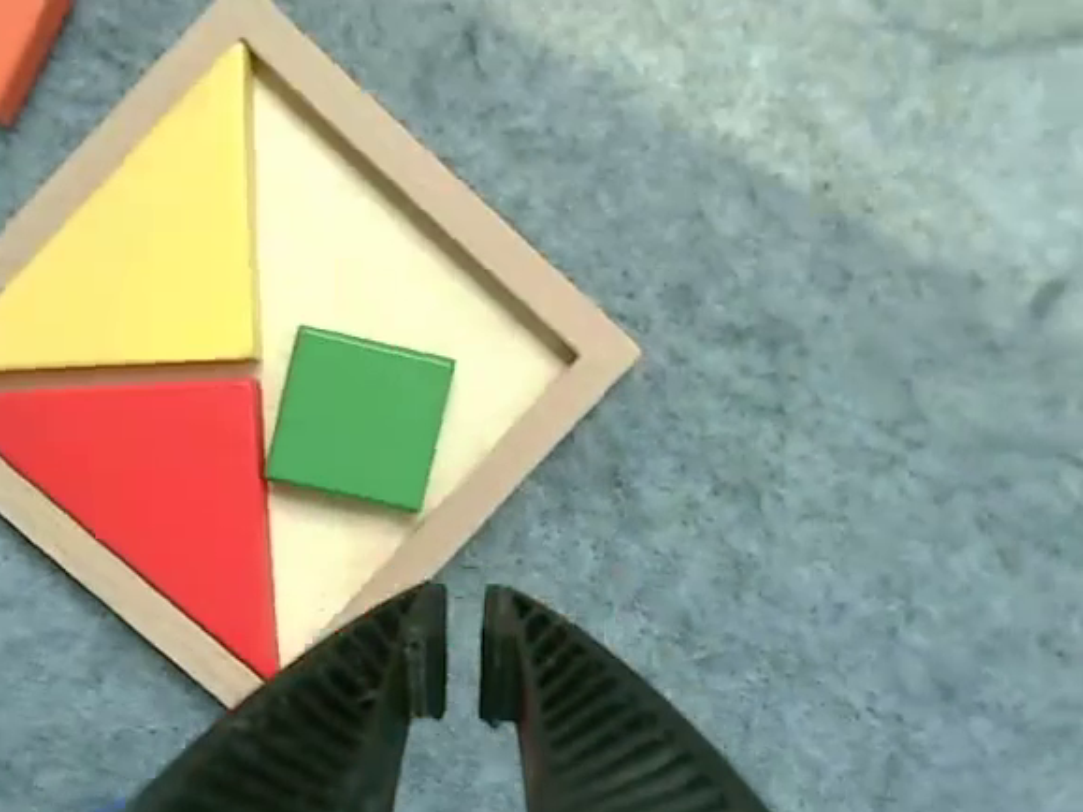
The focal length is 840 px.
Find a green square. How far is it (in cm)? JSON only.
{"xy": [358, 416], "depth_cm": 18.4}
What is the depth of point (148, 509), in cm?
18.5
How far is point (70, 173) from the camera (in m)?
0.179
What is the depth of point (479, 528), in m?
0.196
